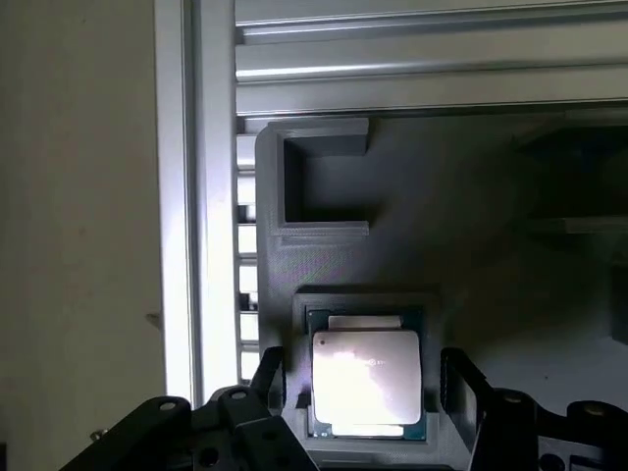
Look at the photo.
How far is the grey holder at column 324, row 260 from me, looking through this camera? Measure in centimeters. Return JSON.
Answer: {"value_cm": 16}
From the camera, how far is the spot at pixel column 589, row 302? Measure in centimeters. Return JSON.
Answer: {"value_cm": 15}
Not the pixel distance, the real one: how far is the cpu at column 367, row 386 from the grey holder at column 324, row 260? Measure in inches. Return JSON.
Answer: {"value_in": 2}
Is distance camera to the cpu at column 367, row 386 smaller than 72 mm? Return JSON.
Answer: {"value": false}
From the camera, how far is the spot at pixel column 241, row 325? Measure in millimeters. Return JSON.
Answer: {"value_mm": 174}
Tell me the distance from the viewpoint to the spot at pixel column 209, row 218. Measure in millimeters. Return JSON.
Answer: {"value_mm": 174}
